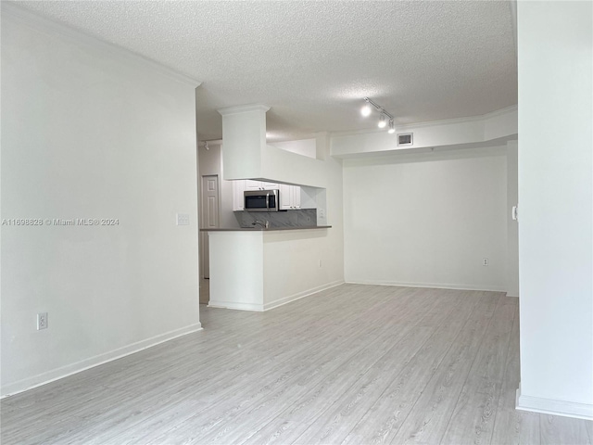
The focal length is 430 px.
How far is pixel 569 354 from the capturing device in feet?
8.00

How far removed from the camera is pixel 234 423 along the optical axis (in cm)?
242

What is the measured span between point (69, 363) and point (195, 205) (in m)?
1.90

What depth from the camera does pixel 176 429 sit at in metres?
2.35

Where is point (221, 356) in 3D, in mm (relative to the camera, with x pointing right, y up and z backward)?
(-628, -1128, -3648)

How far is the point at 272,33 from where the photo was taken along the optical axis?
3.44 m

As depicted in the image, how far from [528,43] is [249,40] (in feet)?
6.79

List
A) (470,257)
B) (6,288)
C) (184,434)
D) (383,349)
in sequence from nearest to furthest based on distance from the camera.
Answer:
(184,434) → (6,288) → (383,349) → (470,257)

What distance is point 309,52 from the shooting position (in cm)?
384

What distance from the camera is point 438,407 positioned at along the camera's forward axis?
259 cm

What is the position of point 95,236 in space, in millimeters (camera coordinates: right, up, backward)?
(-1605, -115, -3465)

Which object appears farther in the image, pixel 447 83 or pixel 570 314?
pixel 447 83

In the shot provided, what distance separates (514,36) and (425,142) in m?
3.22

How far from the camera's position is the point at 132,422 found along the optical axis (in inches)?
96.4

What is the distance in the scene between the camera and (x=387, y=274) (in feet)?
24.8

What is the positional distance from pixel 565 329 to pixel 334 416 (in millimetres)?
1402

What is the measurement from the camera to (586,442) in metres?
2.12

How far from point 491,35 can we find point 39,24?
3451mm

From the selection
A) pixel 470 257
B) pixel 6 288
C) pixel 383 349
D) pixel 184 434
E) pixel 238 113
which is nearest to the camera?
pixel 184 434

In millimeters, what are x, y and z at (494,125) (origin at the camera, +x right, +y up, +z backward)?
(2816, 1378, -6164)

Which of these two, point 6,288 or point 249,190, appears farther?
point 249,190

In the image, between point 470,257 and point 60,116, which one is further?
point 470,257

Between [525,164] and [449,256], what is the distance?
4751 mm
